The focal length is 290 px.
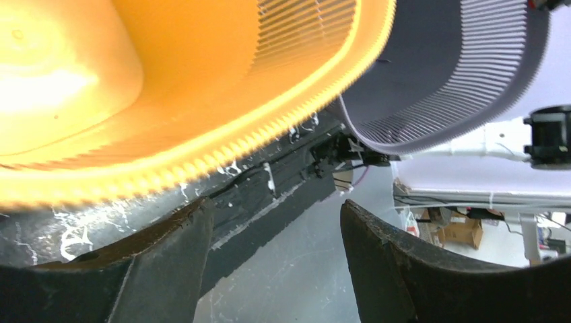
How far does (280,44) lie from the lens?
8.19 inches

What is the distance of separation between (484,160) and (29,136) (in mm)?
893

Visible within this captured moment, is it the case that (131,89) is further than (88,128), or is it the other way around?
(131,89)

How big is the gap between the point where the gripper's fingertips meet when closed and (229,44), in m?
0.16

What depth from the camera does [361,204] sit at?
0.74 meters

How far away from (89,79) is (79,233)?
0.16 m

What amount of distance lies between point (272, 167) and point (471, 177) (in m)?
0.59

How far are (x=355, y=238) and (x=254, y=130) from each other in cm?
5.9

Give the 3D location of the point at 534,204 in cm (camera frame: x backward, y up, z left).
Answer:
(-67.9, -9.4, -60.2)

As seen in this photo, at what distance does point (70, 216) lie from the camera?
296 millimetres

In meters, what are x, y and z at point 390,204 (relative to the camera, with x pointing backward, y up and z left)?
(-0.874, -0.122, -0.333)

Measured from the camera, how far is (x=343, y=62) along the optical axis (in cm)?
13.8

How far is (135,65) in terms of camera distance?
0.34m

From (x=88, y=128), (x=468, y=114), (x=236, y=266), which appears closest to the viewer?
(x=88, y=128)

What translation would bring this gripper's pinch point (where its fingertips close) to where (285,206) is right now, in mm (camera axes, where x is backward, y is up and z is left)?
(-382, -58, -11)

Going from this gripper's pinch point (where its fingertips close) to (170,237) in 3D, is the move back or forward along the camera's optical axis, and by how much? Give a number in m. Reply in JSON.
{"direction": "back", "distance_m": 0.061}

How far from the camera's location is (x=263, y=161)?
0.50 m

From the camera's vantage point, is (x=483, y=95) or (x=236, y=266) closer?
(x=483, y=95)

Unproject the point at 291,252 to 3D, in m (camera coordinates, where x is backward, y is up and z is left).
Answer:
(-0.542, -0.163, -0.020)

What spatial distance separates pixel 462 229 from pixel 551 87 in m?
2.86

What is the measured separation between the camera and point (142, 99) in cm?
33.6

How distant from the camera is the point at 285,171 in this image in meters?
0.54

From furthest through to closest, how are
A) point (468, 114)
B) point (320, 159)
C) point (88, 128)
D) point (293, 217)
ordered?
1. point (320, 159)
2. point (293, 217)
3. point (468, 114)
4. point (88, 128)

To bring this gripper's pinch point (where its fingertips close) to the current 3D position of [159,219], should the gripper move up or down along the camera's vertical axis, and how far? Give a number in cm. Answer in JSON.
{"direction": "down", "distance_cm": 5.1}

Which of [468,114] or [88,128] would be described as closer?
[88,128]

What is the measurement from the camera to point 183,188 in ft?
1.28

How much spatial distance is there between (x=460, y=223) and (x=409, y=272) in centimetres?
349.9
